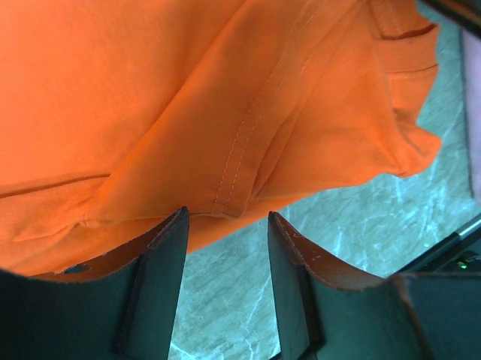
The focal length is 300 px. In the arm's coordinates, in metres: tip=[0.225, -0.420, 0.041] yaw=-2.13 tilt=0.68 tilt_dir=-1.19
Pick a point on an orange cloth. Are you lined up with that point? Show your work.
Orange cloth: pixel (229, 109)
Spot straight below the gripper: (220, 208)
Offset right in the picture: about 0.006 m
Offset up in the picture: about 0.053 m
Picture right, in the arm's axes = (cos(yaw), sin(yaw)) = (cos(-2.13), sin(-2.13)) = (-0.531, -0.848)
Picture up, in the arm's axes = (-sin(yaw), cos(yaw)) = (0.848, -0.531)
Move = offset right * picture right + offset up * picture up = 0.006 * (-0.531, -0.848) + 0.053 * (0.848, -0.531) = (0.042, -0.033) m
Target = tip + move = (0.225, -0.420) + (0.042, -0.033) = (0.267, -0.453) m
Length of the move = sqrt(0.042^2 + (-0.033)^2) = 0.053 m
Lined up (within 0.02 m)? 0.053 >= 0.02, so no
